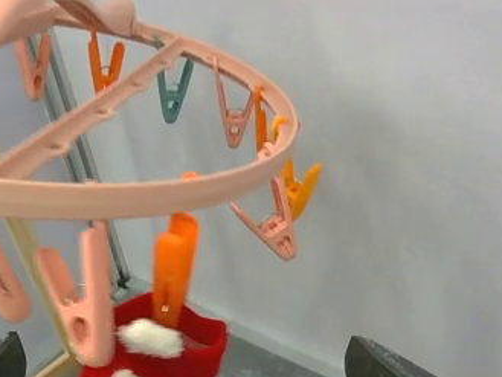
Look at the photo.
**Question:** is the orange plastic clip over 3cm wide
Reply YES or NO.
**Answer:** NO

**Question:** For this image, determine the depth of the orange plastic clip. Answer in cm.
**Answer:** Roughly 27.6cm.

